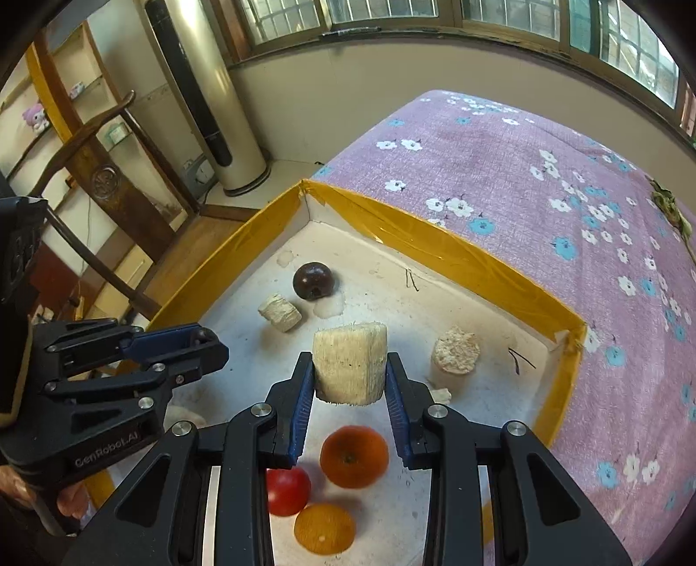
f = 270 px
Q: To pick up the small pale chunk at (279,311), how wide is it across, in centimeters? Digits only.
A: 2.4
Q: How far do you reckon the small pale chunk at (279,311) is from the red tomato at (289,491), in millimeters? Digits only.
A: 106
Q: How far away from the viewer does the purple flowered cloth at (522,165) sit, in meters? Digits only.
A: 0.237
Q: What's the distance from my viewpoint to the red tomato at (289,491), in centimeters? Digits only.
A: 10.5
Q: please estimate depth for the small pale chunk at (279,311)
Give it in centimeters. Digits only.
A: 16.3
